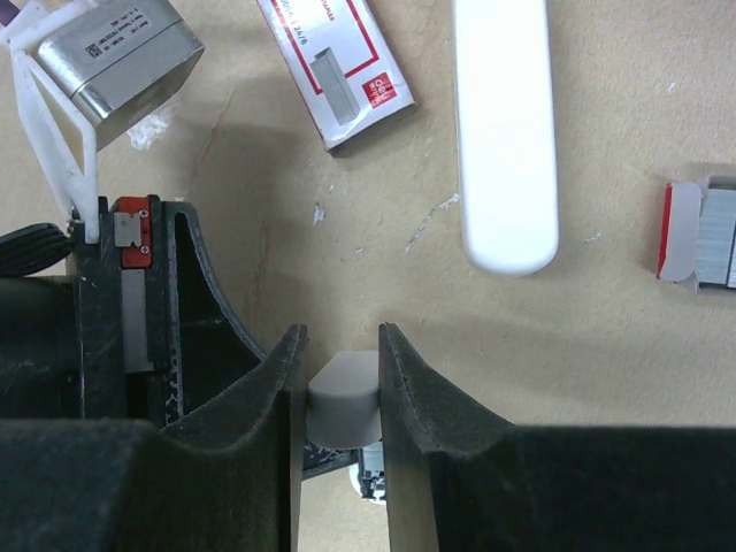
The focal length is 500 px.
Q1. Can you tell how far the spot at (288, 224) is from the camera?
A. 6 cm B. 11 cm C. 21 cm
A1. C

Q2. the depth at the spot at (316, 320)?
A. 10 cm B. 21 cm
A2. B

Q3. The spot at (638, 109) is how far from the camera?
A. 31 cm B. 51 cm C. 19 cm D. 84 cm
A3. C

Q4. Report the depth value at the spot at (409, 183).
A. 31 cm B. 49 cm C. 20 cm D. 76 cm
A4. C

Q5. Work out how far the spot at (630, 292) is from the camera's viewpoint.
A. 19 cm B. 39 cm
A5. A

